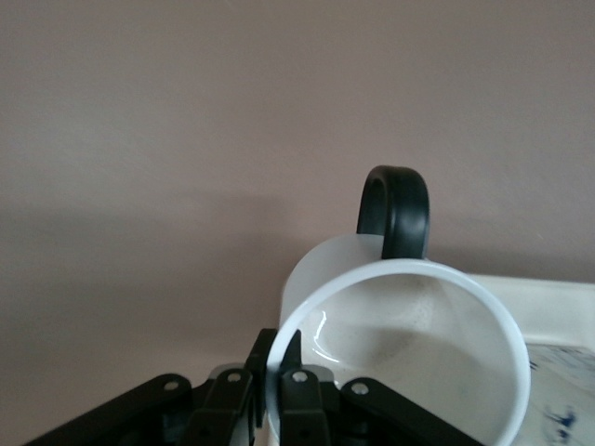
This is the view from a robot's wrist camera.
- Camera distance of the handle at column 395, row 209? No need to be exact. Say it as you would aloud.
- twelve centimetres
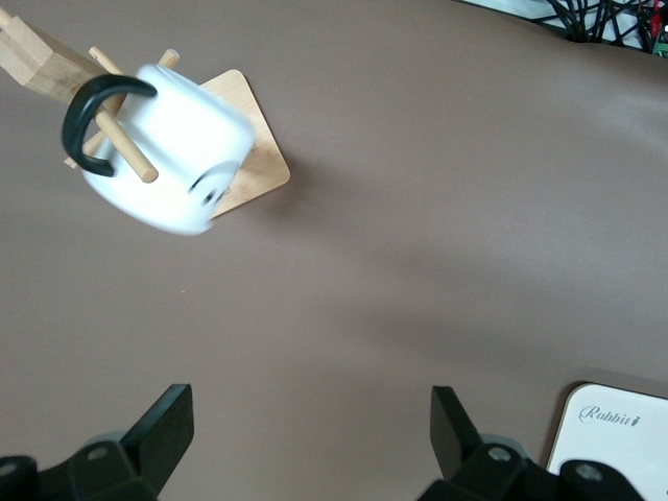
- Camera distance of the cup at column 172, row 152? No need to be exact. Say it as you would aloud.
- twenty-six centimetres
